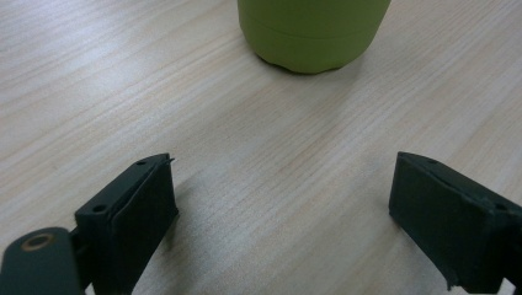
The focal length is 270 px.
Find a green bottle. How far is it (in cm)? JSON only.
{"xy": [309, 35], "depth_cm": 11.1}
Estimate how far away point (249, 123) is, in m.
0.12
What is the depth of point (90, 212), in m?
0.06
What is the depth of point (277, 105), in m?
0.13
